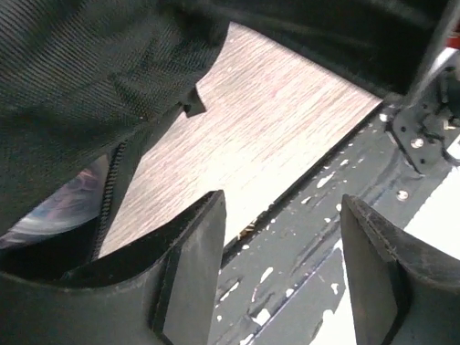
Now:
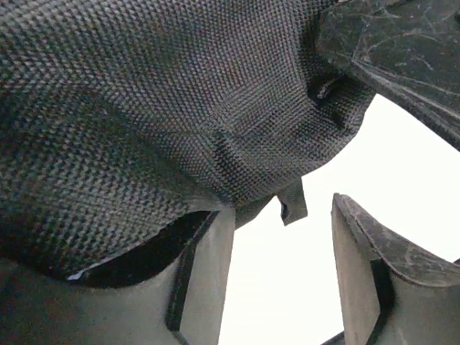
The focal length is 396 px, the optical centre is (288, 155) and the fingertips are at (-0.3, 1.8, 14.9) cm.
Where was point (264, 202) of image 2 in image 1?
[173, 111]
